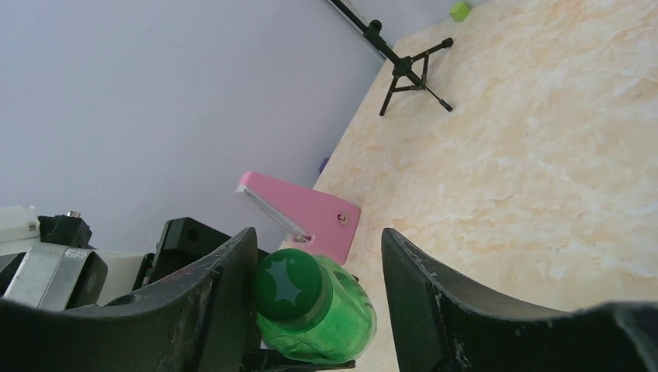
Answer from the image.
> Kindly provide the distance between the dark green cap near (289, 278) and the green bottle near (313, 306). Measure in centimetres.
~1.4 cm
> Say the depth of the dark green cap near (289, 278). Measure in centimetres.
~12.7 cm
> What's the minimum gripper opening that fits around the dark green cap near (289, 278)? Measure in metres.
~0.028 m
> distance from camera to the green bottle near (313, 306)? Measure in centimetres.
~12.6 cm
